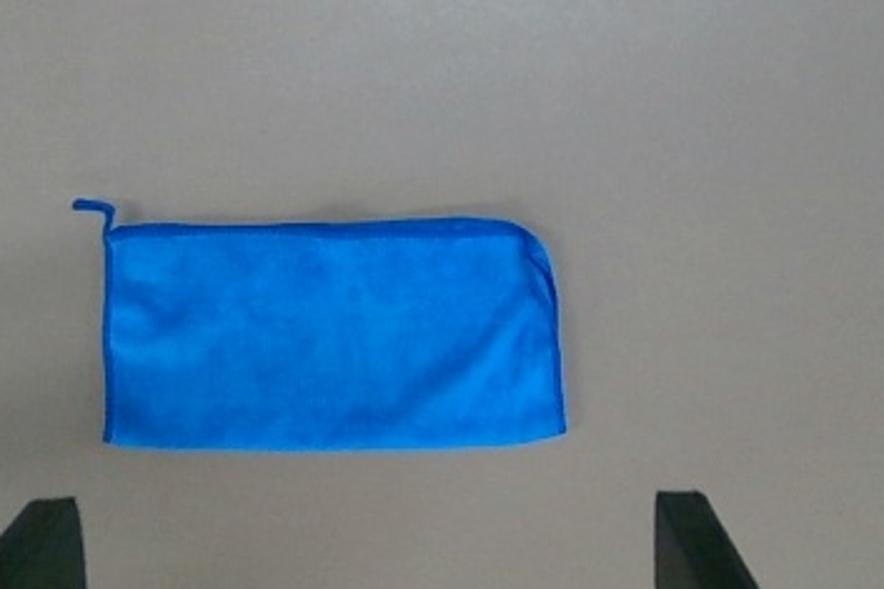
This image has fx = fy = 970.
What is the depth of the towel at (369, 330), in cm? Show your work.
Real size ~ 29.8 cm
Edges: (103, 324), (559, 335)
Size in the image = sqrt((559 - 103)**2 + (335 - 324)**2) = 456 px
Distance from the camera = focal length * real size / size in the image = 970 * 29.8 / 456 = 63.4 cm
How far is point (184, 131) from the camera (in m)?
0.624
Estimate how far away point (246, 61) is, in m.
0.622
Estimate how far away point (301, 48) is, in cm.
62.2
